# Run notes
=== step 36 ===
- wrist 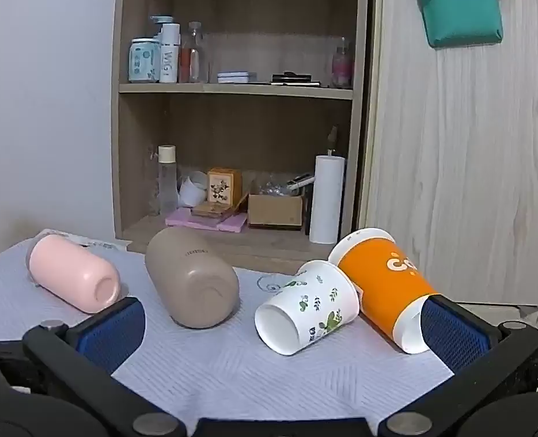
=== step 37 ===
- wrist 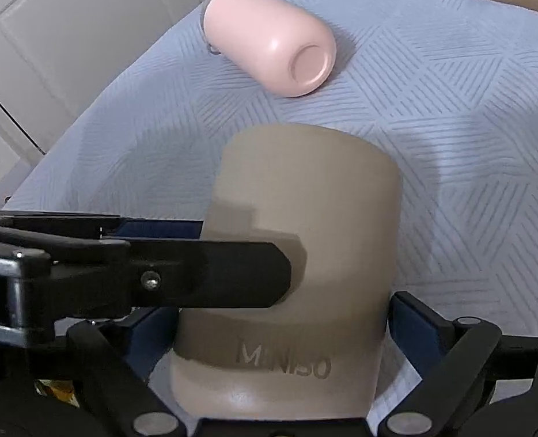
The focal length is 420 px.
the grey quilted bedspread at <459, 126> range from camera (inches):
9.0
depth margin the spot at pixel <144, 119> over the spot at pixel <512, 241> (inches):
6.3
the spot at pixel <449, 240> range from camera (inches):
7.6
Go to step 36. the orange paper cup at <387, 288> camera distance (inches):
15.5
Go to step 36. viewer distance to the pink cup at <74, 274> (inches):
15.8
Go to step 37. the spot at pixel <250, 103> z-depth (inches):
12.0
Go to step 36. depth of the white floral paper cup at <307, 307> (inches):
14.5
